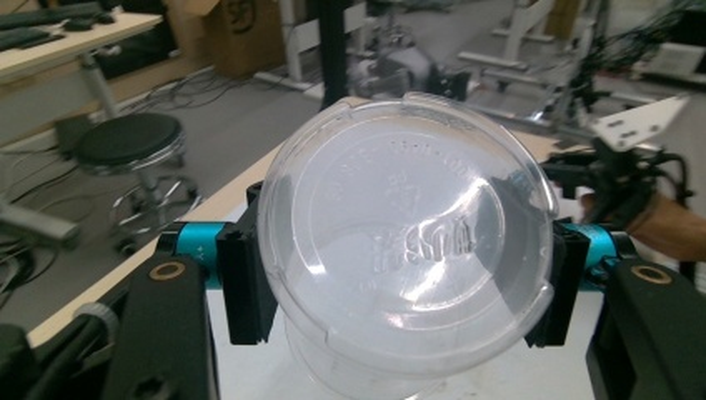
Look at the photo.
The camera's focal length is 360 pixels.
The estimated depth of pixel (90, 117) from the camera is 82.6 inches.
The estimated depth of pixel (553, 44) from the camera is 115.7 inches.
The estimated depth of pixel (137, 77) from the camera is 92.7 inches.
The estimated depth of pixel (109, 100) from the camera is 65.5 inches.
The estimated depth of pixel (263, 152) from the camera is 71.9 inches.
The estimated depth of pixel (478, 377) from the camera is 12.7 inches.
